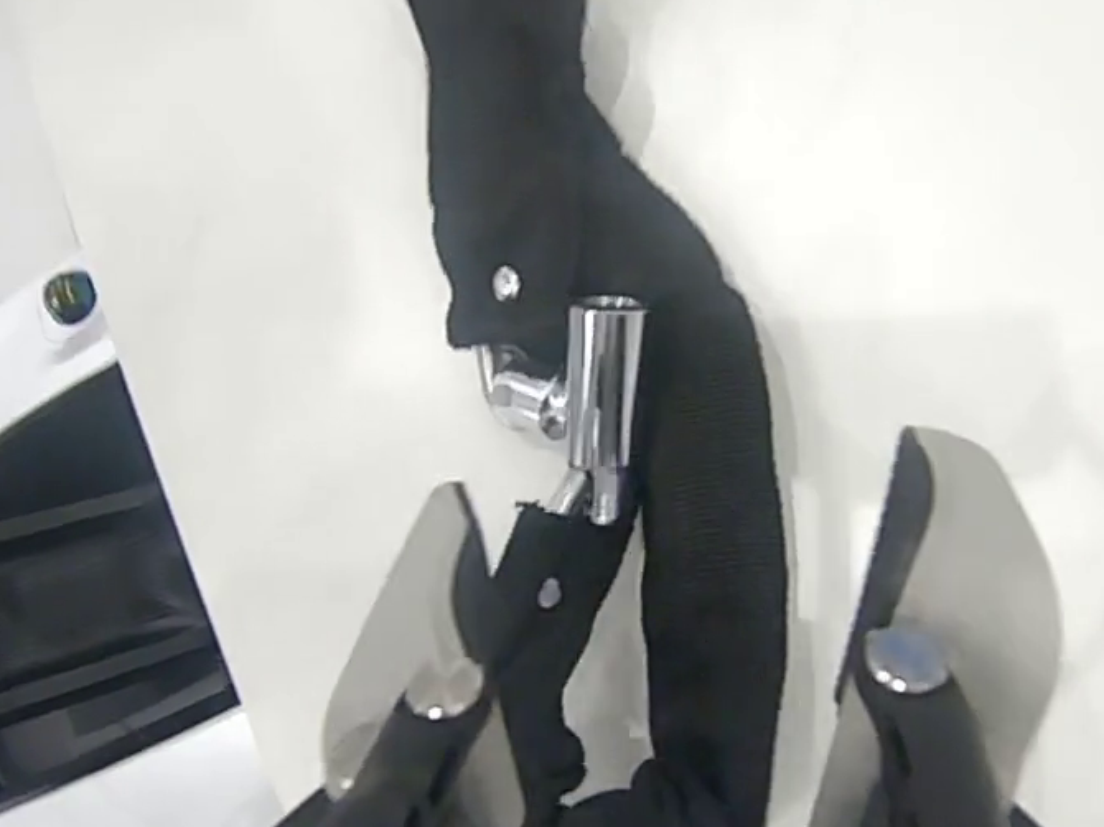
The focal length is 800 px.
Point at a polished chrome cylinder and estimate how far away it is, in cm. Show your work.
Position in the image: (605, 328)
Endpoints: (586, 507), (608, 298)
Span in the image = √((608 - 586)² + (507 - 298)²) = 210 px
Actual span ≈ 4.3 cm
Depth = focal length × actual span / span in the image = 800 × 4.3 / 210 = 16.4 cm
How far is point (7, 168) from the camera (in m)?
1.260
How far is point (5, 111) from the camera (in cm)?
126.5
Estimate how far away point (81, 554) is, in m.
0.683
